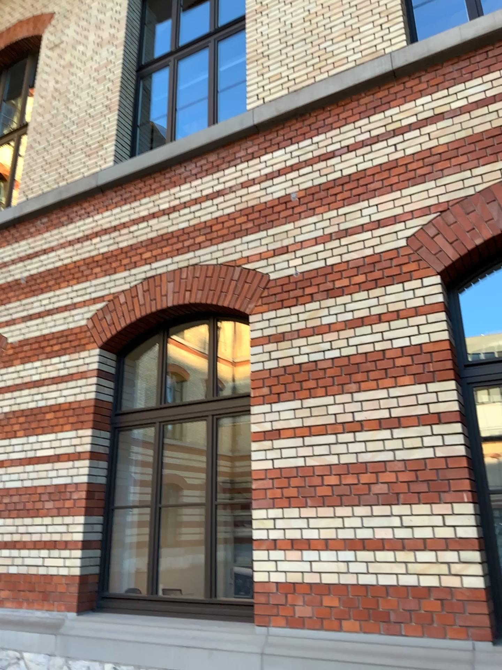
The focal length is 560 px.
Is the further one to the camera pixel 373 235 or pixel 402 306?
pixel 373 235

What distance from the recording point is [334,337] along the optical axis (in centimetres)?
425

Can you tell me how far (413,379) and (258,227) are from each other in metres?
1.94

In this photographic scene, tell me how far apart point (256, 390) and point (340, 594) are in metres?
1.57

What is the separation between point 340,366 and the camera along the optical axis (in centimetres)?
415

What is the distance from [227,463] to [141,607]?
1503mm

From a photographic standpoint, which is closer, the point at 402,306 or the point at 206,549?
the point at 402,306

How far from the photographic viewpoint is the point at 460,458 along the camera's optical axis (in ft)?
11.6

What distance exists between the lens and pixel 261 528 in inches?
159

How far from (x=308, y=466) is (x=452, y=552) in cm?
110

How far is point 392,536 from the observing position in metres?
3.62

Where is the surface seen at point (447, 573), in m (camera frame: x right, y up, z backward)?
(1.20, -1.50, -3.40)

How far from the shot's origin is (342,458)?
12.9 ft

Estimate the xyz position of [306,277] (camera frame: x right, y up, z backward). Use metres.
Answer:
(0.46, 0.41, -4.53)

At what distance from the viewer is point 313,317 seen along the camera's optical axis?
439cm

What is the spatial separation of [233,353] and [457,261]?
201cm

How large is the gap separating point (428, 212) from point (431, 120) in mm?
801

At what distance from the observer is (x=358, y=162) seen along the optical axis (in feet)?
15.2

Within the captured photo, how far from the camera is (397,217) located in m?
4.30

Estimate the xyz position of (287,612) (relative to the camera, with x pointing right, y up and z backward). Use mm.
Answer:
(258, -1949, -3811)
